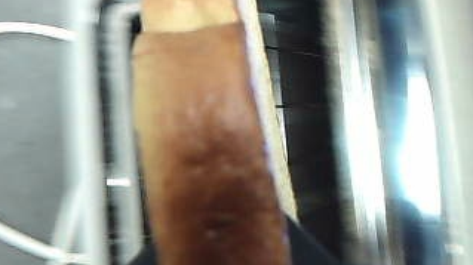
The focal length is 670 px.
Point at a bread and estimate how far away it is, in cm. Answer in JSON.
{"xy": [215, 175], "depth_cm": 8.7}
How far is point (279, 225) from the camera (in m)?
0.089
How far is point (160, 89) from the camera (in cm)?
8.9
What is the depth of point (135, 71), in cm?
9.2
